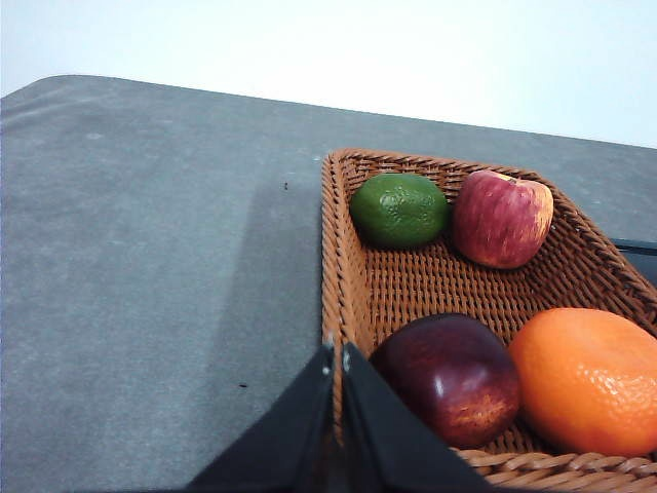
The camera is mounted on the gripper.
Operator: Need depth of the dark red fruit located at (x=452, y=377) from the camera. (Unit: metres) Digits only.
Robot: 0.194
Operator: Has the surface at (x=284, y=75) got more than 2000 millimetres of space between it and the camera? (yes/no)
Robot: no
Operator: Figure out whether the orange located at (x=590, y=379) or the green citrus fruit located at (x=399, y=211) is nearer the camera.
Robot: orange
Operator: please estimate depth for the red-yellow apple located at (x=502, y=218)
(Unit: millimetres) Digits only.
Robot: 331
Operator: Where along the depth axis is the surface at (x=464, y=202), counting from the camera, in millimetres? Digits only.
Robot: 352
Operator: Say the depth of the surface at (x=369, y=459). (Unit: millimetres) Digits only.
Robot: 76
